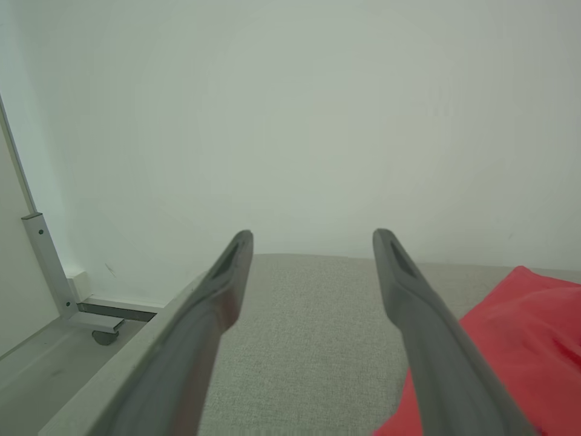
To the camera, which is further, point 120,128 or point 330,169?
point 120,128

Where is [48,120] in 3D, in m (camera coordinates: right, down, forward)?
(-0.631, -0.255, 0.780)

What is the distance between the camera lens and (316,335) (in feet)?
1.064

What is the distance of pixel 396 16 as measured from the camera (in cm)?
53.0

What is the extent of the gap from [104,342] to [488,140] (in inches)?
41.88

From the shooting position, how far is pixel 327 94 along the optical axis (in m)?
0.598

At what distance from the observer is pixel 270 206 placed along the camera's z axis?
0.696 metres

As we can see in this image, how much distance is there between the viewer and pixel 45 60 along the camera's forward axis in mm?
733

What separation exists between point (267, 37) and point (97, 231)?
27.02 inches

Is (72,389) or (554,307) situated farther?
(72,389)

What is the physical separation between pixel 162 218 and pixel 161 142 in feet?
0.636

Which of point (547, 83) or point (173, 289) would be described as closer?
point (547, 83)

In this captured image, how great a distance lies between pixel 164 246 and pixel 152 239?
40 mm

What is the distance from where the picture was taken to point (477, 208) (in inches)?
22.99

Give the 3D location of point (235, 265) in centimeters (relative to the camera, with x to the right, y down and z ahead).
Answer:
(-1.6, 1.4, 8.7)

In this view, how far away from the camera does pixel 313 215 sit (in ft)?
2.216

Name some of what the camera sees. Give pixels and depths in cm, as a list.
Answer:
- metal frame leg [52, 267]: 76.7 cm

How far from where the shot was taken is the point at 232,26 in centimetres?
60.5
